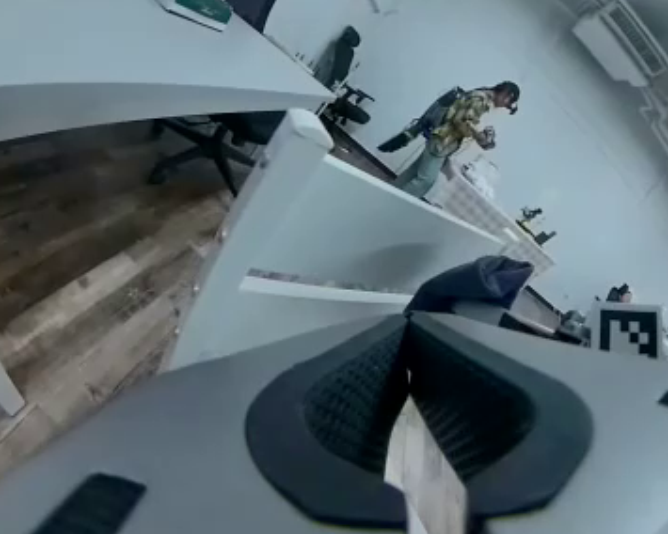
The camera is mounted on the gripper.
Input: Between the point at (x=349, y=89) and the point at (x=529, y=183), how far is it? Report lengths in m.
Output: Estimated: 2.279 meters.
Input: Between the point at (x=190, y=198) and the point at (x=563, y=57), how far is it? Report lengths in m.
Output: Estimated: 3.601 meters.
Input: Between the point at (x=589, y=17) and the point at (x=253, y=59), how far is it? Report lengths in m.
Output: Estimated: 3.109 meters.
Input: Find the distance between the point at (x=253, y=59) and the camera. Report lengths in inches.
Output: Somewhere near 20.1 inches.
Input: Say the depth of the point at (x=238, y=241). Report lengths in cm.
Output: Estimated at 18.5 centimeters.
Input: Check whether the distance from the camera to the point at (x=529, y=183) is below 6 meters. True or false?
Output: True.
